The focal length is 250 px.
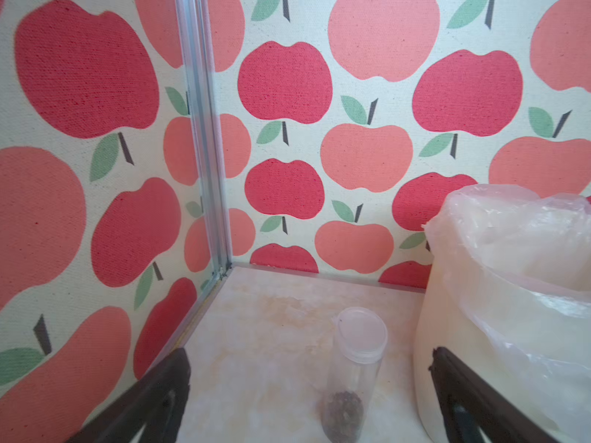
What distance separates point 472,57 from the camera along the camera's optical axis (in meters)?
0.405

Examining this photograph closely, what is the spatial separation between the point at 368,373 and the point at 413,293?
0.362 m

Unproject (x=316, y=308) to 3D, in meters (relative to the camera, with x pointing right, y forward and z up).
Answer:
(0.045, 0.515, -0.169)

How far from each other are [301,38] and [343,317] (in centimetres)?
43.7

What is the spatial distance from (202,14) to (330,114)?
0.275m

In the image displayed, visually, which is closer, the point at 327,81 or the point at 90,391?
the point at 90,391

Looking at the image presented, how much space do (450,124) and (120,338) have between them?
66.0 cm

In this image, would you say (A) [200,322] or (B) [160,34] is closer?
(B) [160,34]

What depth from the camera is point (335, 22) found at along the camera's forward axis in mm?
418

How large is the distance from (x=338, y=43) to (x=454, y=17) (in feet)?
0.631

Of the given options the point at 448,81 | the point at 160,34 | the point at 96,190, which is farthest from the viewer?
the point at 448,81

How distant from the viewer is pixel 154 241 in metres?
0.445

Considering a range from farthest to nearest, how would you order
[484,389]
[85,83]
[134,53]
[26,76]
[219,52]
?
[219,52] > [134,53] > [85,83] > [26,76] > [484,389]

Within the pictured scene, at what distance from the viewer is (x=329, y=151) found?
20.16 inches

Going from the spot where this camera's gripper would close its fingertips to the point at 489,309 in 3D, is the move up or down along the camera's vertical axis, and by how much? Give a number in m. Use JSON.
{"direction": "down", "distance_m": 0.020}

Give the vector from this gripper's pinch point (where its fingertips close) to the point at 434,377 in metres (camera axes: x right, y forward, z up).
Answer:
(0.046, -0.005, -0.006)

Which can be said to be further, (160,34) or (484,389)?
(160,34)

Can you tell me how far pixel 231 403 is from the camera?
0.366m

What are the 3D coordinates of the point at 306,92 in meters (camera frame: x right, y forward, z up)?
(0.023, 0.471, 0.232)

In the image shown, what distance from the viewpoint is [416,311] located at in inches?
19.78

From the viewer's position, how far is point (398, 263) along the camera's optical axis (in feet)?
1.917

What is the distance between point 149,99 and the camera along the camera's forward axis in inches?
15.38

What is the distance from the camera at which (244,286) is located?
56.9 centimetres

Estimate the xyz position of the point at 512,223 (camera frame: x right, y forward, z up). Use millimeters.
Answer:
(285, 306, -2)

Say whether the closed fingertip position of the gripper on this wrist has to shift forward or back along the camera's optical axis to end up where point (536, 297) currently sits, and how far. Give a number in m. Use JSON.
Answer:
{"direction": "forward", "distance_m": 0.079}

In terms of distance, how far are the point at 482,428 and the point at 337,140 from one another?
483mm

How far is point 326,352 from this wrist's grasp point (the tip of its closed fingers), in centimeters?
37.4
